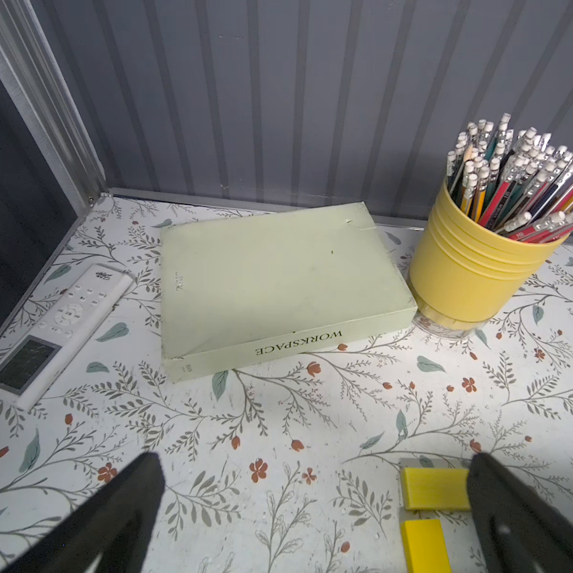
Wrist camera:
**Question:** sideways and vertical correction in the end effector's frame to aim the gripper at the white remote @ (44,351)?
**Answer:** Left: 26.4cm and down: 10.9cm

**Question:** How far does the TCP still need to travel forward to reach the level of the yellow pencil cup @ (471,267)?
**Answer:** 20.8cm

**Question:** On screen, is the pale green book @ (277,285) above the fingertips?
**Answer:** Yes

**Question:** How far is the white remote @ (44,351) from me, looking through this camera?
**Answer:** 31.5cm

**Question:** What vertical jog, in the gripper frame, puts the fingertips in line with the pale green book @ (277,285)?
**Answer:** Down: 7.4cm

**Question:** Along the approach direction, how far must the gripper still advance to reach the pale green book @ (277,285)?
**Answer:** 25.8cm

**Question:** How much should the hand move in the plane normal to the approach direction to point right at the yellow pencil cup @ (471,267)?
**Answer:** Right: 14.6cm and down: 3.2cm

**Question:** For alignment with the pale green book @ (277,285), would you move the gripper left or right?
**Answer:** Left

